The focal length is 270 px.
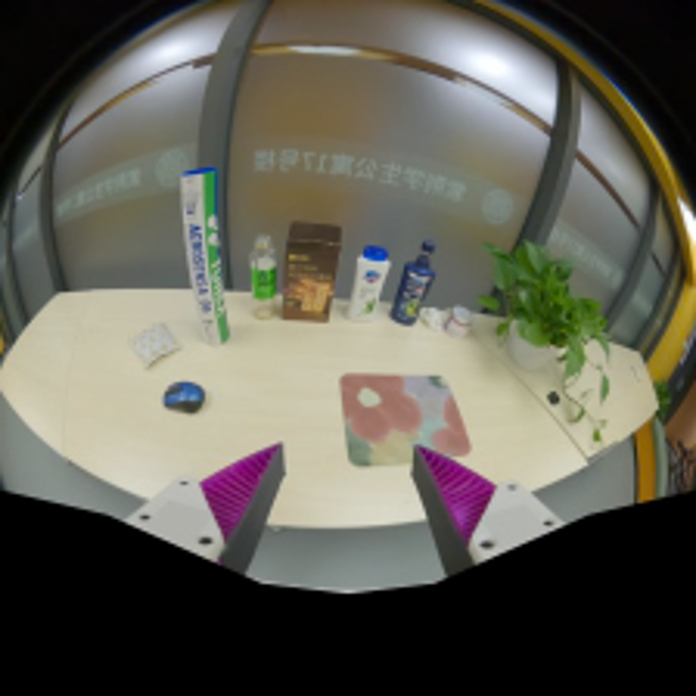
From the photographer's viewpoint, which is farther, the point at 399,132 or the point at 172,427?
the point at 399,132

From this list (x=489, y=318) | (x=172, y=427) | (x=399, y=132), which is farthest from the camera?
(x=489, y=318)

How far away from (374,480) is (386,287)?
0.635m

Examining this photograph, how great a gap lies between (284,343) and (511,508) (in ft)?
1.927

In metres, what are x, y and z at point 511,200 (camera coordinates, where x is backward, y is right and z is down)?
(-0.648, 0.515, -0.464)

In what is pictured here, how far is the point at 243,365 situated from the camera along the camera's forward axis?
553 millimetres

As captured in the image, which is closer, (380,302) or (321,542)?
(380,302)

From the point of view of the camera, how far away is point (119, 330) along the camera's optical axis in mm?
542

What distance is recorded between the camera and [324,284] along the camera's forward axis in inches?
23.98

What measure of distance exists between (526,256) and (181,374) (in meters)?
0.934

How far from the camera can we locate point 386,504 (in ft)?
1.289

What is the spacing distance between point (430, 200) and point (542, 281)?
38.2 cm

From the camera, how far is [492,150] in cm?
53.8

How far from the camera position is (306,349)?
0.615 meters

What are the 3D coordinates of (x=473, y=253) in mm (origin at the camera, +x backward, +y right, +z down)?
(-797, 416, -312)

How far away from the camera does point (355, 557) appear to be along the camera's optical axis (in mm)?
932

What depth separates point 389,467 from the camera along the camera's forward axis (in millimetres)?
445

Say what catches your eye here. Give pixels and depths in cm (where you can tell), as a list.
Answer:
- pale table (94,399)
- mouse (184,399): 42.9 cm
- mat (405,414): 52.8 cm
